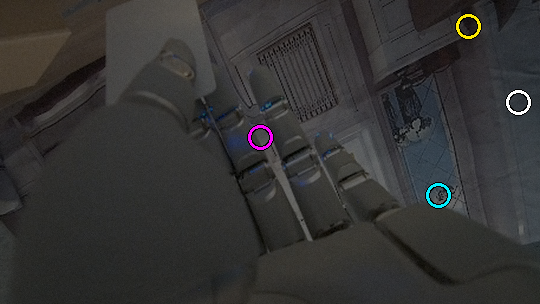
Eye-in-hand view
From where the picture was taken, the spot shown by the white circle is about 70.1cm away.
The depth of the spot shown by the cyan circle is 76.5cm.
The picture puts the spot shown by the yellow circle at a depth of 65.6cm.
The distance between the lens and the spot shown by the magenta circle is 72.0cm.
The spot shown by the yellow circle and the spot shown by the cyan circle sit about 39.3cm from each other.
